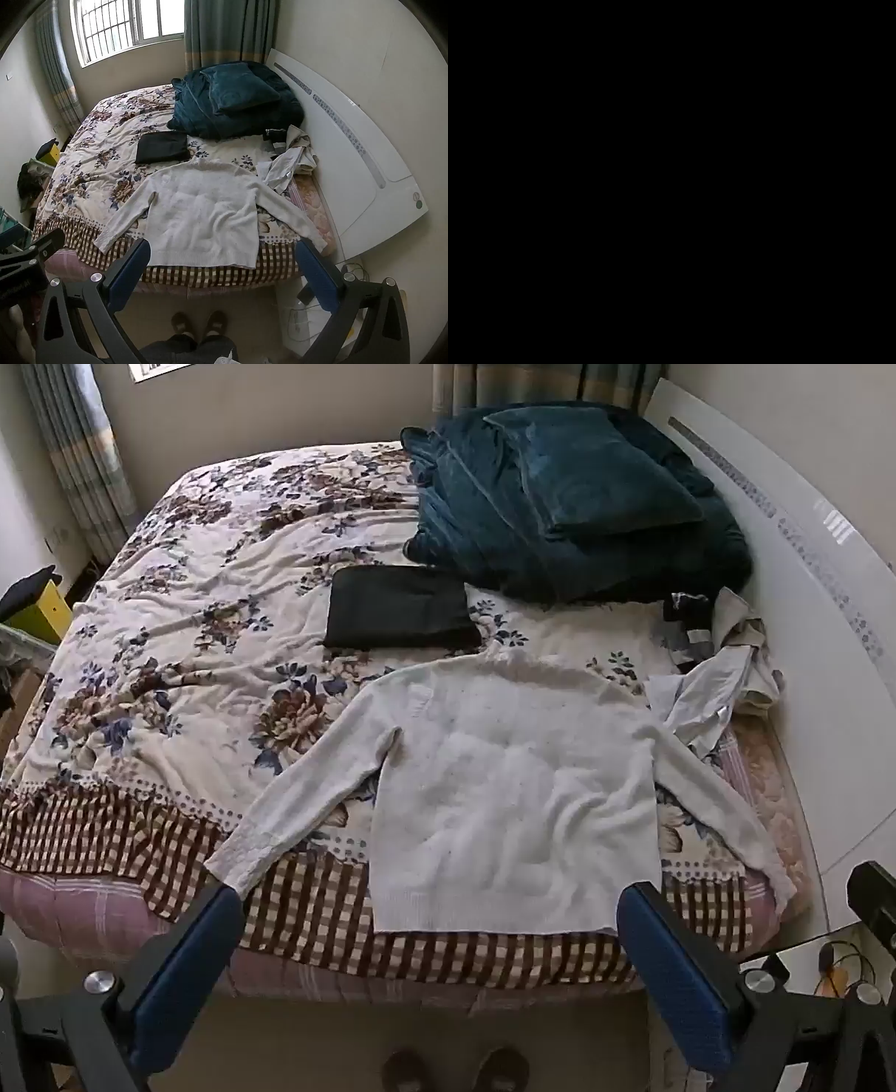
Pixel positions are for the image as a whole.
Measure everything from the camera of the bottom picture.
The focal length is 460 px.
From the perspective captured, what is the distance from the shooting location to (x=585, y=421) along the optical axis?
1.13 m

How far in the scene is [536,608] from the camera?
1034 mm

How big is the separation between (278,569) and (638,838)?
104.9cm

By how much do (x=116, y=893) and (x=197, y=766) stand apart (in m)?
0.28

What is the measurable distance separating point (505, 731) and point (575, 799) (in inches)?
7.05

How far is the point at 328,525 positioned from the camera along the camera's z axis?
1194 millimetres

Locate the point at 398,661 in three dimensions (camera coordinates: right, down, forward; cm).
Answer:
(-9.8, -13.5, 91.1)

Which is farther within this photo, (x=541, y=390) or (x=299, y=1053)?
(x=541, y=390)

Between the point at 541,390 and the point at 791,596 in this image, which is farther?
the point at 541,390

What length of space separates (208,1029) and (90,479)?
2462mm

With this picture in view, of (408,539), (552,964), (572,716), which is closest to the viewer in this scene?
(552,964)

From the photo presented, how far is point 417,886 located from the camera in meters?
0.63

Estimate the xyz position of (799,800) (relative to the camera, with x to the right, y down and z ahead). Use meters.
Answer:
(0.785, 0.151, 0.776)

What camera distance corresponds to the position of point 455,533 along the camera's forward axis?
42.41 inches

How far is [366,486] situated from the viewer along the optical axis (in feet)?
4.33

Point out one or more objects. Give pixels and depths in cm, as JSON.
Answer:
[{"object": "floral bedspread", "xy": [189, 650], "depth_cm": 91.3}, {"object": "bed", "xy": [143, 663], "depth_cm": 88.8}, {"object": "white sweater", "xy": [513, 797], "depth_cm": 73.4}, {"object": "folded black garment", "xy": [398, 609], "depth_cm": 96.6}]

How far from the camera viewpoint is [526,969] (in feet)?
1.97

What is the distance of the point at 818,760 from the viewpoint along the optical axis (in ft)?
2.43
